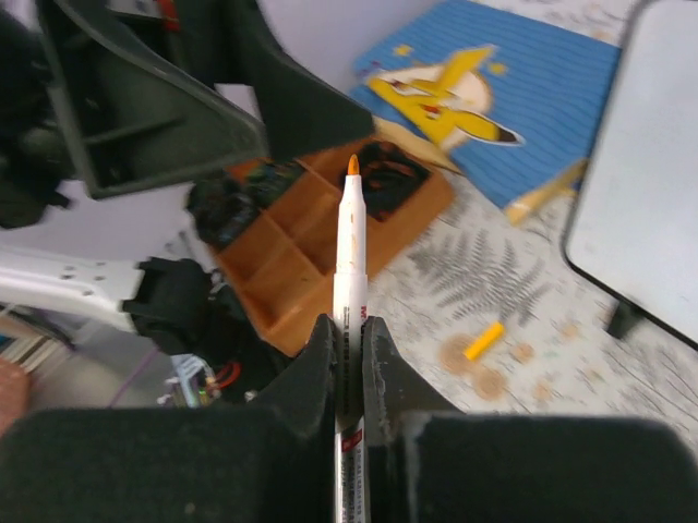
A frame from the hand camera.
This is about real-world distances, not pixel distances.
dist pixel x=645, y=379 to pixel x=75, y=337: 0.805 m
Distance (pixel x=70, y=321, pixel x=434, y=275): 0.635 m
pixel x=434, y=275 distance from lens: 0.496 m
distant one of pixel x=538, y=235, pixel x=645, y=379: Pixel x=538, y=235
